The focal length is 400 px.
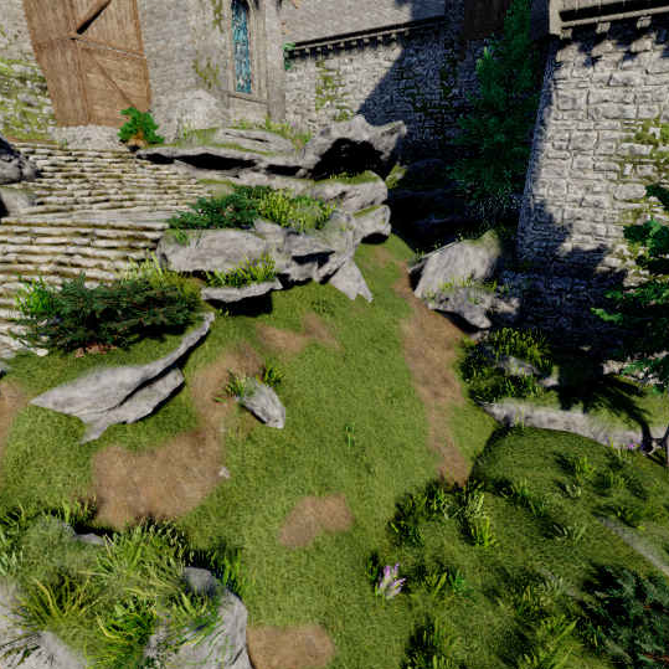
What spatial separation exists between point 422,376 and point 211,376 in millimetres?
7427

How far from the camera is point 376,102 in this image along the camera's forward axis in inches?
1148

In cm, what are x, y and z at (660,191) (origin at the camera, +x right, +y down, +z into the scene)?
(870, -380, 1059)

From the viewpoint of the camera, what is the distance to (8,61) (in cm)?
1578

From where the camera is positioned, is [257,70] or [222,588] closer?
[222,588]

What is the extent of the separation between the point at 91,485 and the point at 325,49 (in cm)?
3366

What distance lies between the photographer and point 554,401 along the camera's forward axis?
12.8 m

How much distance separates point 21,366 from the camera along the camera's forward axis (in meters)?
6.83

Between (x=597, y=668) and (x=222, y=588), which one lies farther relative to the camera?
(x=597, y=668)

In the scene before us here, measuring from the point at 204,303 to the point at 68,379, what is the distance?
335 cm

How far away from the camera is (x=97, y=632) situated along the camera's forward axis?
4.78 meters

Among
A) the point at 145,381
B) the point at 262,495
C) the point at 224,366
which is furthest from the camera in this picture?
the point at 224,366

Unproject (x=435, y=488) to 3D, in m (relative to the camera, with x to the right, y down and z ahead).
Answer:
(2.63, 4.02, 10.34)

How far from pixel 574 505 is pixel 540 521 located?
108 centimetres

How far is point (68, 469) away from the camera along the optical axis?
599 cm

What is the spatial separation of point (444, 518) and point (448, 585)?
158 centimetres

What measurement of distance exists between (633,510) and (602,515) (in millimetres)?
667

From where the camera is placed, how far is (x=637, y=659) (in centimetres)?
693

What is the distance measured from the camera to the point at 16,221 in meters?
10.2

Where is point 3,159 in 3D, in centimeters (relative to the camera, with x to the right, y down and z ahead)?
(-903, -476, 1087)

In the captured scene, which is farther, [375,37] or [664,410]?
[375,37]

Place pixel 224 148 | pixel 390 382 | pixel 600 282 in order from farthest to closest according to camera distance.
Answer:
pixel 224 148, pixel 600 282, pixel 390 382

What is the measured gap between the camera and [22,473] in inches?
229
